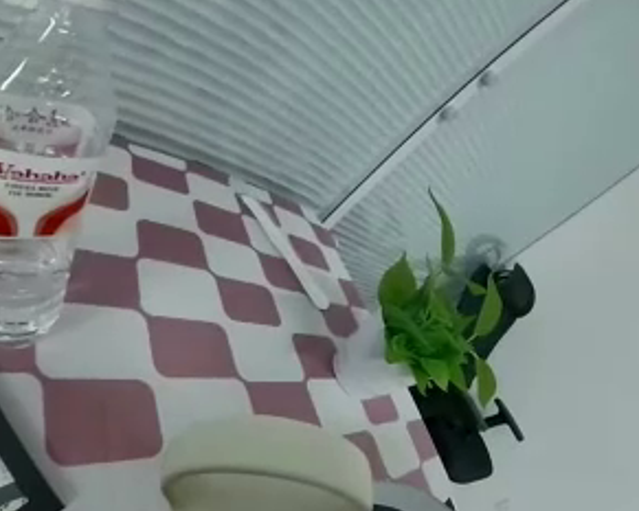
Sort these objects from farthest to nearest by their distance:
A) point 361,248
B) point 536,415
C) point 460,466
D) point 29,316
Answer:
point 536,415
point 460,466
point 361,248
point 29,316

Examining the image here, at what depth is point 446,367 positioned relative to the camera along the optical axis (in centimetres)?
33.6

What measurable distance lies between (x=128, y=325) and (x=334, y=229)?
0.645 m

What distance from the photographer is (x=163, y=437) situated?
19.9cm

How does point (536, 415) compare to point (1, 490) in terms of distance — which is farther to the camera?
point (536, 415)

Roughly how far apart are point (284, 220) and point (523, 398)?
1.524 meters

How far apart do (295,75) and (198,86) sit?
14.9 centimetres

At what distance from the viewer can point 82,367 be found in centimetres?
19.5

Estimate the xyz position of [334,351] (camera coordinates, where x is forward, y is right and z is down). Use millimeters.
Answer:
(436, 23, 129)

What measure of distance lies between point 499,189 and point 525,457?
1284 millimetres

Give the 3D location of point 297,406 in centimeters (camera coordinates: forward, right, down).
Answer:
(31.9, -2.0, 15.6)

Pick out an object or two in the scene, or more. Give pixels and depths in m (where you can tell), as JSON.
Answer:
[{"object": "clear water bottle", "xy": [31, 163]}, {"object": "cream drink container", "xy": [266, 498], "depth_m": 0.062}, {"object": "pink-and-white chequered table", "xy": [200, 275], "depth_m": 0.359}, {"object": "potted plant", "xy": [442, 316], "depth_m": 0.377}]

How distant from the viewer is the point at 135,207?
14.28 inches

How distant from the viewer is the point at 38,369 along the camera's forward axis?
0.170 m

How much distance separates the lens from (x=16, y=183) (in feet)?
0.353

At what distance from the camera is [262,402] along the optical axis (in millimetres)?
290

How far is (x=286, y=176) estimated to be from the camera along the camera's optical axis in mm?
678

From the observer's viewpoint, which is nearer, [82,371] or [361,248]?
[82,371]
